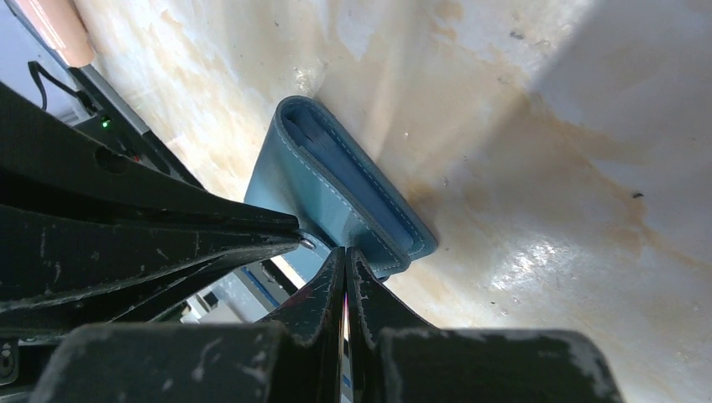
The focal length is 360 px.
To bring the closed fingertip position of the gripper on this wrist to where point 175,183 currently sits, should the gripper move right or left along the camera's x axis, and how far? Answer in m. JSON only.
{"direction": "left", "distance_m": 0.054}

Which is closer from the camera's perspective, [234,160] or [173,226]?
[173,226]

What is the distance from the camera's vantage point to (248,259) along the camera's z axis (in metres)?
0.148

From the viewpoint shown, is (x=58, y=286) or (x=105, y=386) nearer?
(x=105, y=386)

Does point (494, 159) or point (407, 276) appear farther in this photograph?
point (407, 276)

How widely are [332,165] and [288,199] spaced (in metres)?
0.033

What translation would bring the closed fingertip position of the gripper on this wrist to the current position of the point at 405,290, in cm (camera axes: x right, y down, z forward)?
(2.7, 2.0, 2.3)

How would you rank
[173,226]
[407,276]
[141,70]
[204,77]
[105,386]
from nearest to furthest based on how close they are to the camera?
1. [105,386]
2. [173,226]
3. [407,276]
4. [204,77]
5. [141,70]

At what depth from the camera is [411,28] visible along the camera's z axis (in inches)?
3.49

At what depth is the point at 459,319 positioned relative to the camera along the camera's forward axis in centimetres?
15.3

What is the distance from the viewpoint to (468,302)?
0.141 metres

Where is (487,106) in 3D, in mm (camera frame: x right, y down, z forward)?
(31, -23, 86)

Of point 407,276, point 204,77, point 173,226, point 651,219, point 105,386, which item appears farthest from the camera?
point 204,77

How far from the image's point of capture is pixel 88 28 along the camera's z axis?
30.3 centimetres

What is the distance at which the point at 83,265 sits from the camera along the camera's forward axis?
0.083 m

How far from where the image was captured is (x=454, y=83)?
0.293 feet

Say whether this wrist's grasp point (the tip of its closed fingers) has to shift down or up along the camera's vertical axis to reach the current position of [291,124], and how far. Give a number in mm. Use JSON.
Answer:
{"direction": "up", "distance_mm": 49}

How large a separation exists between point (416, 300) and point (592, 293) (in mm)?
84

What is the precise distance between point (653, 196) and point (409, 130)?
6.1cm

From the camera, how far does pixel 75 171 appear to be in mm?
88

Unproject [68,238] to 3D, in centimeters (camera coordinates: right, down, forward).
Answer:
(-6.6, 0.8, 8.2)

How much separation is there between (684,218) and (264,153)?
12.7 cm

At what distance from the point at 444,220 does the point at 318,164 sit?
48 mm

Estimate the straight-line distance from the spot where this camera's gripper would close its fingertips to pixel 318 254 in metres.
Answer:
0.020

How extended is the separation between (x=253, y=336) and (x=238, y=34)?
14.2 centimetres

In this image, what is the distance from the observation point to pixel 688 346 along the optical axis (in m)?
0.086

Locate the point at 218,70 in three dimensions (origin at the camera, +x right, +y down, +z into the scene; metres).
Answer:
(-0.067, -0.065, 0.176)
